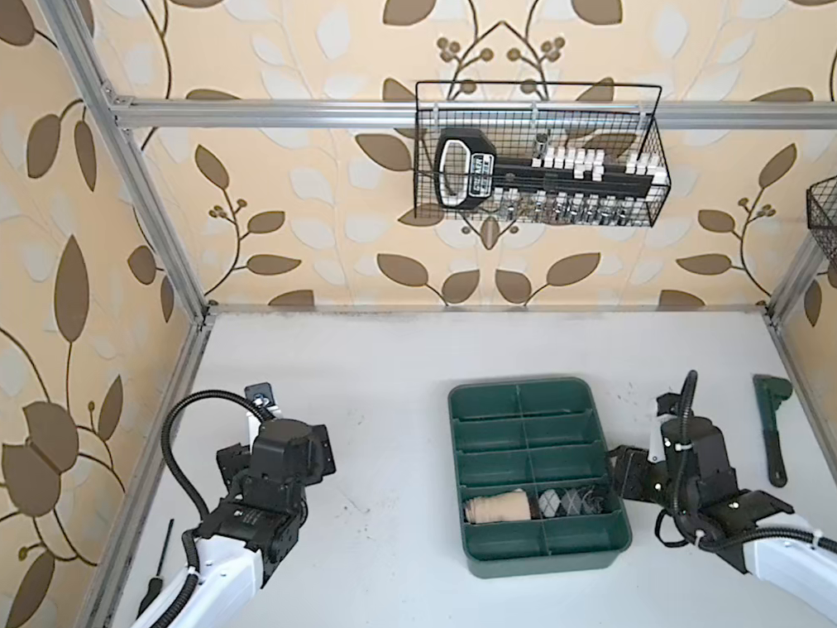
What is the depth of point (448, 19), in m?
0.843
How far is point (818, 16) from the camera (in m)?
0.837
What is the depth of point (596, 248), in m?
1.159
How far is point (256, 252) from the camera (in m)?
1.151
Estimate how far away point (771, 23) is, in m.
0.844
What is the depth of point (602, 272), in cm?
118.3
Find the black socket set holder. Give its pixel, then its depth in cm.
(469, 170), 84.9 cm
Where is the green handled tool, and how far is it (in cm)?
(768, 391), 107.3 cm
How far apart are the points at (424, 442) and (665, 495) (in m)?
0.429
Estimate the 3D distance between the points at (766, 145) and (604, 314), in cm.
40.1
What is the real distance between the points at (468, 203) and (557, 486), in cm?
44.0
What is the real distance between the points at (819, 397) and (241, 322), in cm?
112.5
